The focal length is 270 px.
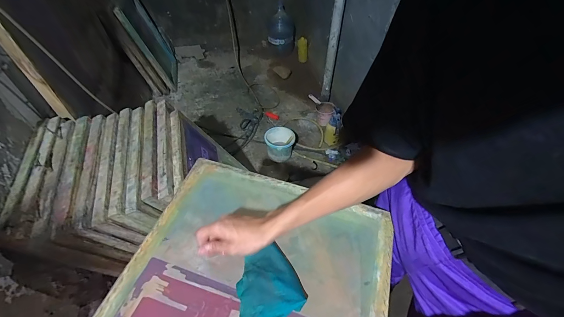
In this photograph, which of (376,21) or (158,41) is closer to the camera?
(376,21)

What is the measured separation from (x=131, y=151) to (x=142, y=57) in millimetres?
1572

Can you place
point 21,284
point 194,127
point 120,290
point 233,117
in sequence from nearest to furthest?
point 120,290 → point 21,284 → point 194,127 → point 233,117

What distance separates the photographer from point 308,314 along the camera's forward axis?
1.432 ft

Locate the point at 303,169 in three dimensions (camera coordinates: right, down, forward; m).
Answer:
(0.138, 0.073, 1.710)

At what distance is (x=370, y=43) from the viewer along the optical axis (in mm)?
1524

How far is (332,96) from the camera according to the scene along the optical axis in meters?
1.933

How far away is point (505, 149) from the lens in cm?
20.0

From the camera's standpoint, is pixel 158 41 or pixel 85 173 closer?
pixel 85 173

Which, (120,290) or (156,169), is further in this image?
(156,169)

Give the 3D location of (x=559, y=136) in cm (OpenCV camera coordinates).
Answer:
(17.6, -1.4, 16.6)

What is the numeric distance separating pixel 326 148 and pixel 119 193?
1284 mm

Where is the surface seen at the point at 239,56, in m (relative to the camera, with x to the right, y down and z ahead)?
(-0.408, -0.978, 2.596)

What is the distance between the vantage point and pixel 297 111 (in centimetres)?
208.7

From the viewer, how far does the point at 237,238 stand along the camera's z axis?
42.8cm

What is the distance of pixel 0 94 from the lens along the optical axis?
857 millimetres

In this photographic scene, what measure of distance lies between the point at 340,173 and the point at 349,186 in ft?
0.085

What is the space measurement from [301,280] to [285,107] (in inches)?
69.00

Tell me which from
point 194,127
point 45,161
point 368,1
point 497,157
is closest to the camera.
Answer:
point 497,157

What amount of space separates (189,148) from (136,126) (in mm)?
195

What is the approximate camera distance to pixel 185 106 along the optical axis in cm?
216.4

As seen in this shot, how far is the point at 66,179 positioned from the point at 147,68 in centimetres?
160.4

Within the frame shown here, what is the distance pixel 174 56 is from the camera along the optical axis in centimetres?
257.2
